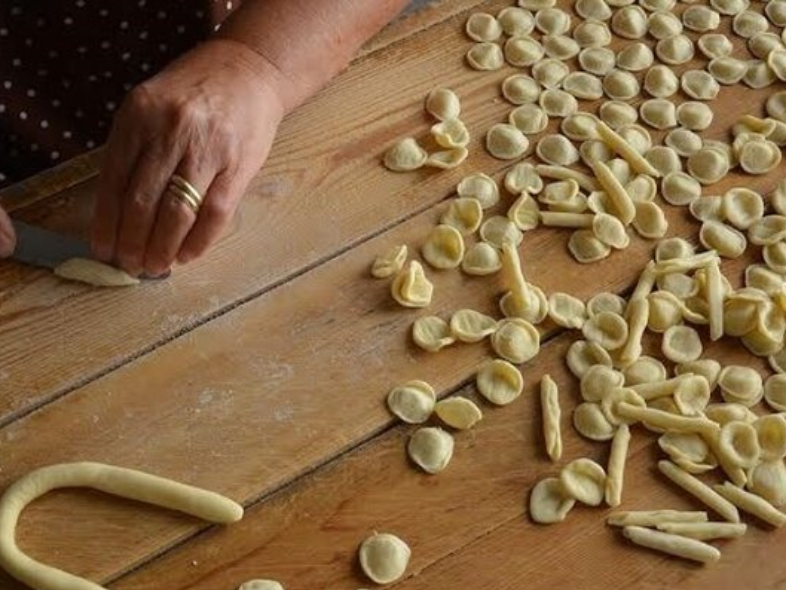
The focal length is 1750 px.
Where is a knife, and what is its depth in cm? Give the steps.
Pixel: (51, 247)
Opposite edges: (17, 240), (170, 274)
Span in pixels = sqrt((170 - 17)^2 + (274 - 240)^2) = 157 px
True span ≈ 9.5 cm
Distance from the camera = focal length * true span / span in pixels = 1750 * 9.5 / 157 = 105.9 cm
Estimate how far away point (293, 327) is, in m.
1.048
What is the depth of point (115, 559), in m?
0.969
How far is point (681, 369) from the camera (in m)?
1.049
